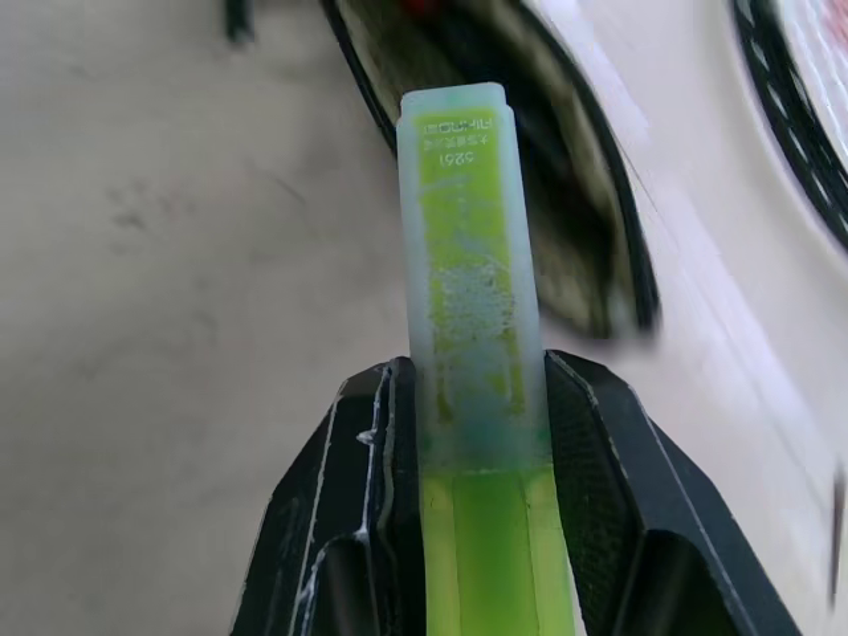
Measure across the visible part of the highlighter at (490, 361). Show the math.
Physical size ≈ 2.3 cm
Opposite edges: (415, 366), (543, 358)
Size in pixels = √((543 − 415)² + (366 − 358)²) = 128 px
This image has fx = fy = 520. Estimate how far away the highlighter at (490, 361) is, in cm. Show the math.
Depth = focal length × physical size ÷ size in pixels = 520 × 2.3 ÷ 128 = 9.3 cm
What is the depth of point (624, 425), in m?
0.067
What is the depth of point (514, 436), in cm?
8.7
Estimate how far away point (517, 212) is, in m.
0.100
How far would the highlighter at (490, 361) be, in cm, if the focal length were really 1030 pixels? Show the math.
Depth = focal length × physical size ÷ size in pixels = 1030 × 2.3 ÷ 128 = 18.5 cm
